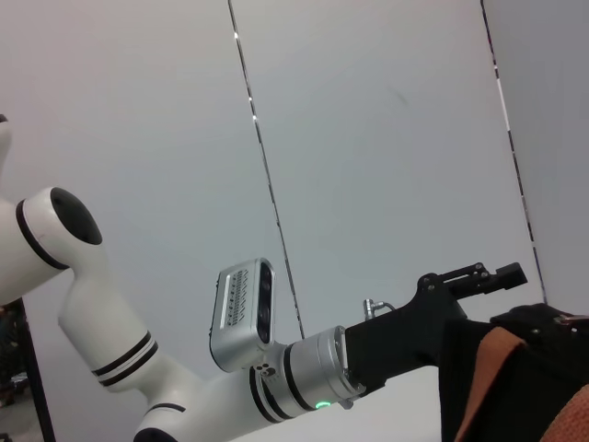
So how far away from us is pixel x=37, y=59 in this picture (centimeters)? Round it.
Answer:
82 centimeters.
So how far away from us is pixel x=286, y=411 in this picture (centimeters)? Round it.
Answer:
48 centimeters.
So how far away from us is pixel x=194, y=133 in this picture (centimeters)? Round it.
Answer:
85 centimeters.
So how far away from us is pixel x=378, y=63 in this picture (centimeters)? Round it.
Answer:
89 centimeters.
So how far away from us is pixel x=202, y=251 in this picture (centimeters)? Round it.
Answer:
85 centimeters.
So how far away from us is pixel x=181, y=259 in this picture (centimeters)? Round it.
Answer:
85 centimeters.
